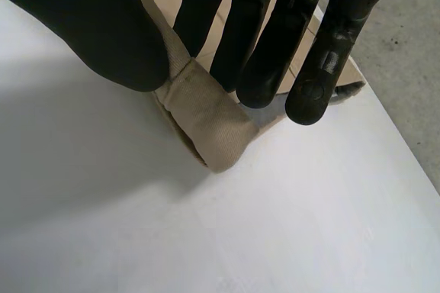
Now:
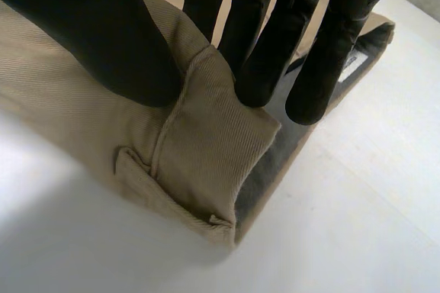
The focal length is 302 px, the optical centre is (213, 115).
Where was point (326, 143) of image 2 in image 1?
[236, 264]
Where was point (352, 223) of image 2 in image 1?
out of view
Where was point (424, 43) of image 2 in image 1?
[379, 151]
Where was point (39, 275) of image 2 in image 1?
out of view
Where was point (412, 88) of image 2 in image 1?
[353, 203]
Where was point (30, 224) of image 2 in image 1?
out of view
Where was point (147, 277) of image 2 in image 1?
out of view
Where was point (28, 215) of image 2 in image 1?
out of view
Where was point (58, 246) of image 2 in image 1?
out of view
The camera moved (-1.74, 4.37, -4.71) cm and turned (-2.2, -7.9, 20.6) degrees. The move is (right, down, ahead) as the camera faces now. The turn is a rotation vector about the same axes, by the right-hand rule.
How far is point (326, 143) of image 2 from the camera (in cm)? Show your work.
In image 1: (236, 264)
Lens distortion: small
Corrected for the turn = (236, 264) rotated by (2.2, 7.9, -20.6) degrees = (327, 229)
Disparity in y = 229 - 143 = 86 px
Pixels from centre = 229 - 115 = 114 px
Depth = (focal length * move down - pixels from centre * move ahead) / disparity = (302 * 4.37 - 114 * (-4.71)) / 86 = (1319.74 - (-536.94)) / 86 = 1856.68 / 86 = 21.6 cm
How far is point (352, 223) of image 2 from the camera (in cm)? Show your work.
In image 1: out of view, so can't triangulate
Estimated depth ≈ 17.7 cm
